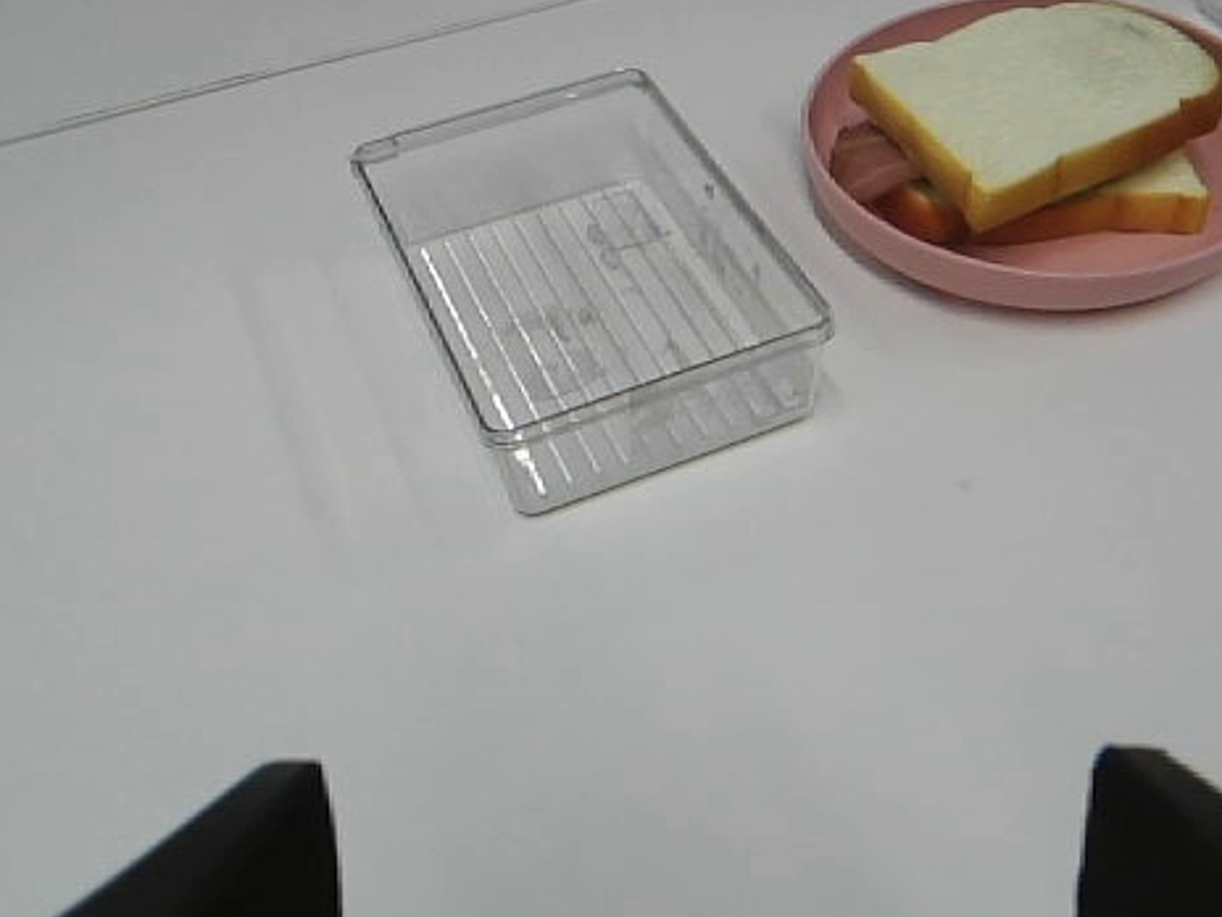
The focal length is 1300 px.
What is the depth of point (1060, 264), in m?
0.545
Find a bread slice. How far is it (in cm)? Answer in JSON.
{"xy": [1028, 106], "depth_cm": 53.9}
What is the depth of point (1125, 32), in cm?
56.9
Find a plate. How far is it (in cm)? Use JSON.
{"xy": [1104, 270], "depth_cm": 54.0}
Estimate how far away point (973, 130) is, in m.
0.531
